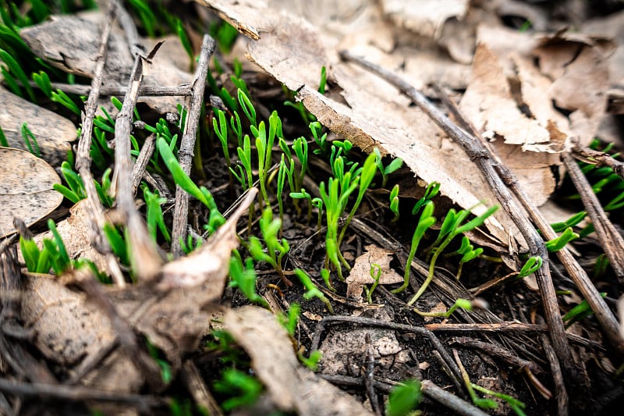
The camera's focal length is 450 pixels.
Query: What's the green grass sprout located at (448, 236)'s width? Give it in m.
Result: 0.003
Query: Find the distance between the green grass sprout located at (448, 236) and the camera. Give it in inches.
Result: 4.1
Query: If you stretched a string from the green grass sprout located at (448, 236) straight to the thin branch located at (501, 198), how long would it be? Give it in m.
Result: 0.021
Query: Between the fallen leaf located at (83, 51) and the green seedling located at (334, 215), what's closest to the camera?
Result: green seedling
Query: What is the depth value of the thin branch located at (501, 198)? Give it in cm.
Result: 11.3
